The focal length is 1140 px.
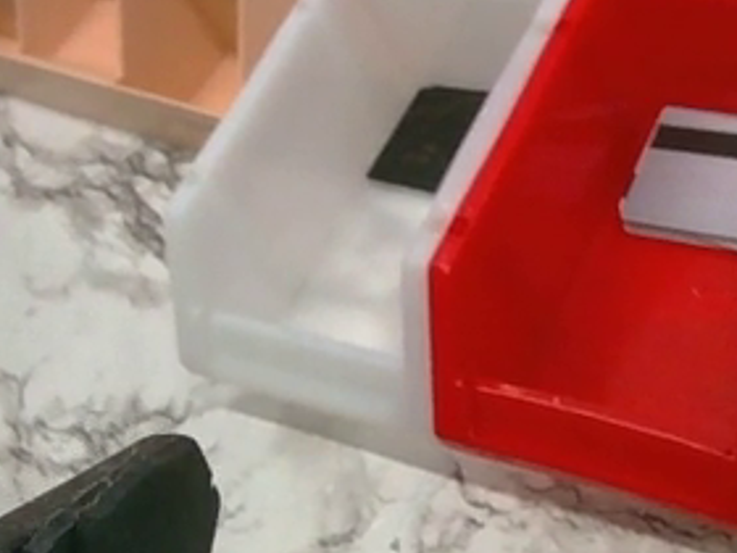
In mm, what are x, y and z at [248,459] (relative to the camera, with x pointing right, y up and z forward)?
(-45, -73, 464)

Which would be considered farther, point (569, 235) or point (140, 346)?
point (140, 346)

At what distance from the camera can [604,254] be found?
1.422ft

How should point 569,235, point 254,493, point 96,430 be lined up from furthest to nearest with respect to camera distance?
point 96,430
point 254,493
point 569,235

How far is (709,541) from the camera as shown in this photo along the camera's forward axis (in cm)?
36.1

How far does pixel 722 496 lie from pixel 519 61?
0.558ft

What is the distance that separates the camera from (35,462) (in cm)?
51.4

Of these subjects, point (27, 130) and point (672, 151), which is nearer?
point (672, 151)

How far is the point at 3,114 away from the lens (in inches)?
26.30

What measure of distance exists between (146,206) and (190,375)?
5.37 inches

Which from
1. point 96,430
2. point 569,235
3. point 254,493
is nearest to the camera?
point 569,235

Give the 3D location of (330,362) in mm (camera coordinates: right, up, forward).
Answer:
(-12, -31, 417)

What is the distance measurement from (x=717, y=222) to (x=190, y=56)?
29.0cm

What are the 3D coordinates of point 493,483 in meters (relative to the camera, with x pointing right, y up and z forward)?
(0.046, -0.075, 0.409)

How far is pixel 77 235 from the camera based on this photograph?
0.58 metres

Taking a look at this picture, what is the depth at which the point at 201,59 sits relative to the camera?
0.59 meters

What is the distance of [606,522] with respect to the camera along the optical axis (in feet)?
1.25

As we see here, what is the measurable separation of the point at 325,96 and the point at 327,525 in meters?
0.18

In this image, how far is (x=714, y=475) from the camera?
32.8 centimetres

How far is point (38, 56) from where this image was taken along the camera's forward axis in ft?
2.05

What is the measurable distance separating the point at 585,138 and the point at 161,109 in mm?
228

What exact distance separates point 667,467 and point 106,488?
245mm
